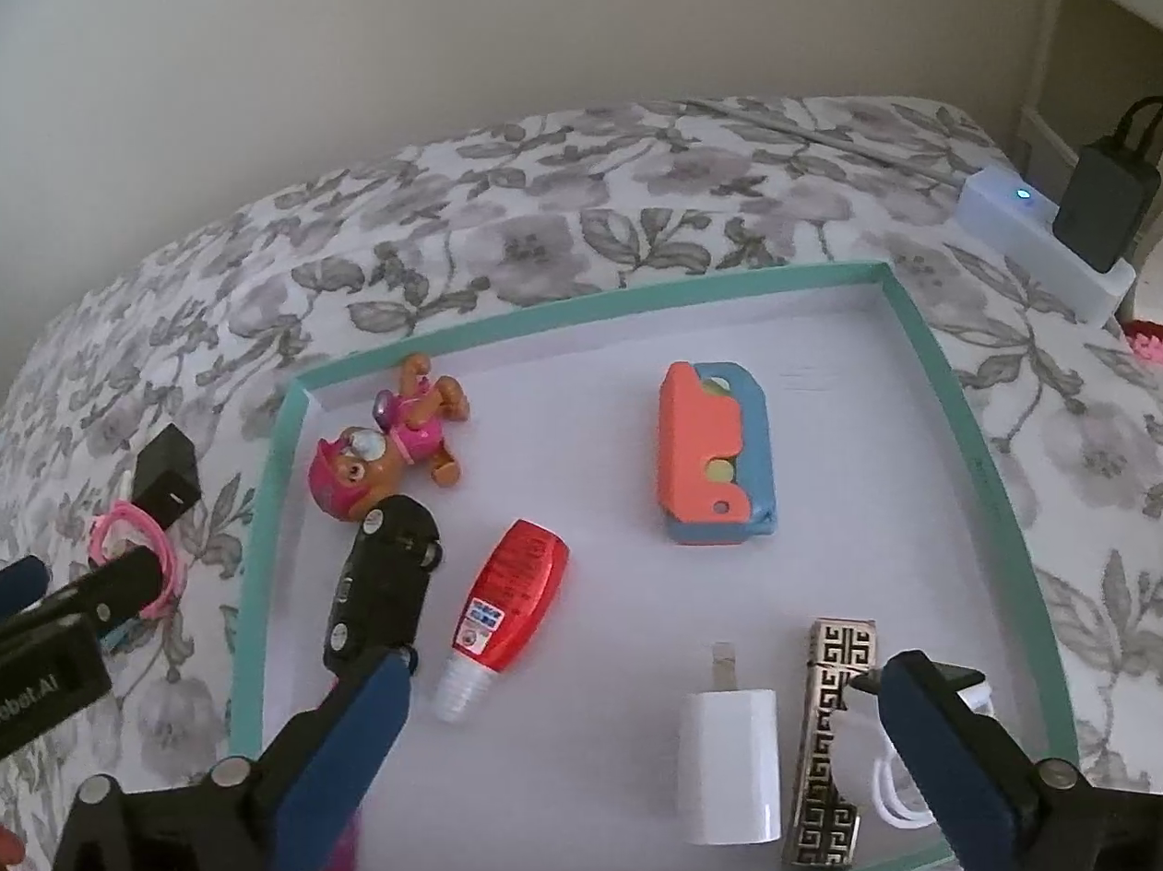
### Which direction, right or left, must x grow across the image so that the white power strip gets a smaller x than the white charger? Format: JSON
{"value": "left"}

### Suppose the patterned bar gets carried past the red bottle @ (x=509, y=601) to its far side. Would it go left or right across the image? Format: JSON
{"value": "left"}

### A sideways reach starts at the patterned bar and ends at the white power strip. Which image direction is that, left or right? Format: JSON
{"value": "right"}

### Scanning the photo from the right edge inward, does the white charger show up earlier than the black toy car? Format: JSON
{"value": "yes"}

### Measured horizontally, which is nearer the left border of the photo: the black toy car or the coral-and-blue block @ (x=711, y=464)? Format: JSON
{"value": "the black toy car"}

